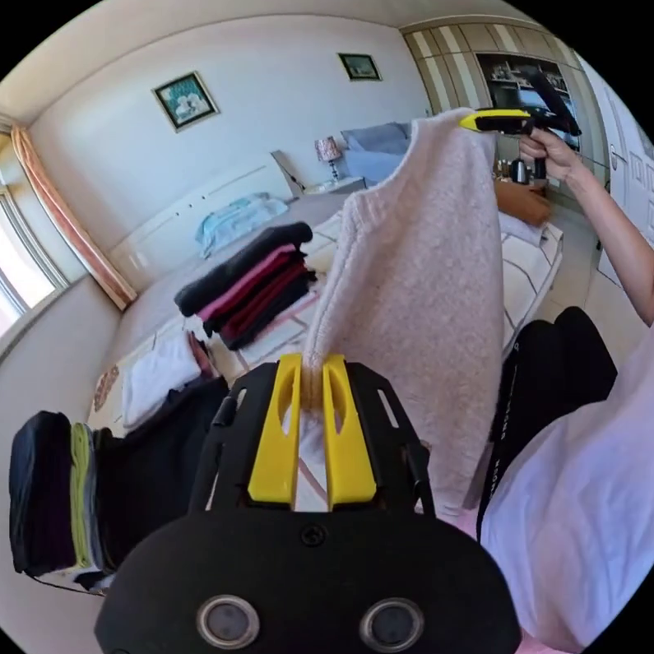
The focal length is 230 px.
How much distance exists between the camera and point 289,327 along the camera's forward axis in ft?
2.321

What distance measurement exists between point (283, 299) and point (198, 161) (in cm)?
235.9

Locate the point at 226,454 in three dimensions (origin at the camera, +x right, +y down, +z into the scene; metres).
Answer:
(-0.032, 0.041, 0.063)

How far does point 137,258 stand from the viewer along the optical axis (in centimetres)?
187.8

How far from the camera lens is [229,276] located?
56.0 centimetres

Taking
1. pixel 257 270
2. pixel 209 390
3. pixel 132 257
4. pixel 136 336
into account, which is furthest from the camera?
pixel 132 257

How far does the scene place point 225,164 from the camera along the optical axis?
201.4 cm

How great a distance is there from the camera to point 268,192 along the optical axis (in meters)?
2.321

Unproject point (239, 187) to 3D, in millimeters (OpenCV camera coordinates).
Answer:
(-892, -1548, 2167)

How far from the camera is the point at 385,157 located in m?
2.045

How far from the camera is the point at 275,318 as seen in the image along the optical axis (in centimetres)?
73.0

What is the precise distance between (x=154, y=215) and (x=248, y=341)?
7.489 ft

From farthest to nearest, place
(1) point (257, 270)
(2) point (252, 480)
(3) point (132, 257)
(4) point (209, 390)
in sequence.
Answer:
(3) point (132, 257)
(1) point (257, 270)
(4) point (209, 390)
(2) point (252, 480)

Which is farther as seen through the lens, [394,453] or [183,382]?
[183,382]

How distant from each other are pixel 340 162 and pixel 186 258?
2165 millimetres

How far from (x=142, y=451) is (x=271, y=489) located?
0.565m

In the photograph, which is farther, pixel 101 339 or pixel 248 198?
pixel 248 198

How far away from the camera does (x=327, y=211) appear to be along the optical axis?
1.545 meters

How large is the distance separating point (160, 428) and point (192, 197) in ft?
8.095

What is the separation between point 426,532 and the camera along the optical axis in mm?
41

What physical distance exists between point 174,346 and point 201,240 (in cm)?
191.2

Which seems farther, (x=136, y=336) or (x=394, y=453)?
(x=136, y=336)

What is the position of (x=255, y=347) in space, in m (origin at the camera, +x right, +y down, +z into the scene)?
(-0.220, 0.061, 0.689)
